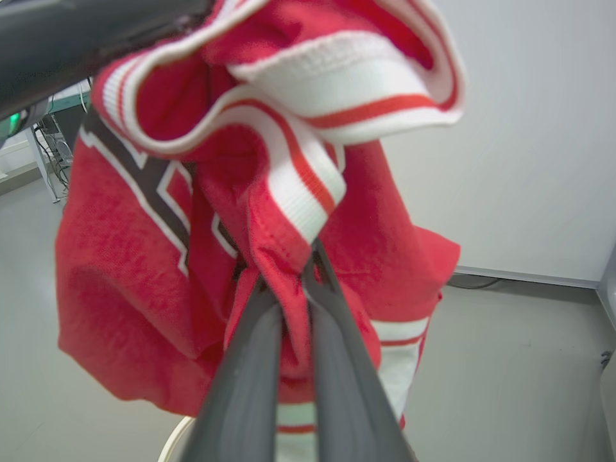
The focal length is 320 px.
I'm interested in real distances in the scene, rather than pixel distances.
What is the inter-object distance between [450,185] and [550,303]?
14.15 inches

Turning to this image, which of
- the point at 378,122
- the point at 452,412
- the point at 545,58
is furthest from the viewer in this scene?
the point at 452,412

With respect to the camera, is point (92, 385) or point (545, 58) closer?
point (545, 58)

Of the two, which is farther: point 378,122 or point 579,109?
point 579,109

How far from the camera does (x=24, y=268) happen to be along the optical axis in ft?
3.35

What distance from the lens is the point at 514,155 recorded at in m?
0.55

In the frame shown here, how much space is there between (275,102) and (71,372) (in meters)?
0.91

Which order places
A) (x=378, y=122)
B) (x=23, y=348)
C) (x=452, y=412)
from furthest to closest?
(x=23, y=348) → (x=452, y=412) → (x=378, y=122)

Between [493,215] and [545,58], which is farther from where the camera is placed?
[493,215]

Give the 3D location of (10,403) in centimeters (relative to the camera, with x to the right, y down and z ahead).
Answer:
(-66.9, 39.1, 65.2)

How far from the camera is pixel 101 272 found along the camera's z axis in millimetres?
81

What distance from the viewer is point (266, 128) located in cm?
7.9

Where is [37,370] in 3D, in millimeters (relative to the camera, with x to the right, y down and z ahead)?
(-650, 336, 710)

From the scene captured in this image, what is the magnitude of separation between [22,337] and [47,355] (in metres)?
0.11

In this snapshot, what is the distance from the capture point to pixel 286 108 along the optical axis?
7.6 cm

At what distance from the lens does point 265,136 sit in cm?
7.9

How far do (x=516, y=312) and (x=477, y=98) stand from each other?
46.3 centimetres

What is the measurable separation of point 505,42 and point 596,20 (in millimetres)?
116

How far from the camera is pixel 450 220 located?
66.2cm

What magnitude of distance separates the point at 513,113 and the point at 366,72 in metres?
0.58

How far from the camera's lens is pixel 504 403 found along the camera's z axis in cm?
52.9

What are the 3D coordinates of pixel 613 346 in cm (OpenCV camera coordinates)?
(58.3, 22.0, 57.9)

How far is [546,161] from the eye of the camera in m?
0.54
